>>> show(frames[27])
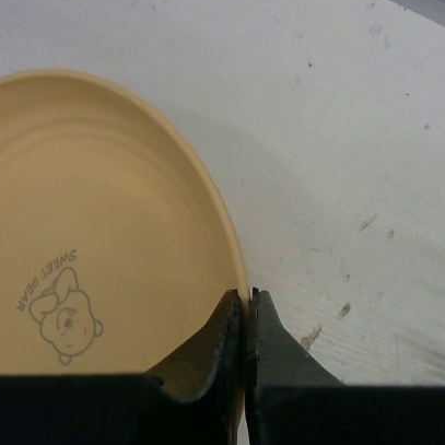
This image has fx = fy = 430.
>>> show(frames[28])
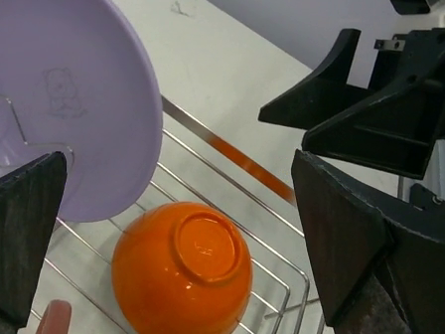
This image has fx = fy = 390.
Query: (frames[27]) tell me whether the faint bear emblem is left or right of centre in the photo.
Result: left
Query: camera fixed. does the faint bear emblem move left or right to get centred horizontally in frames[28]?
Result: right
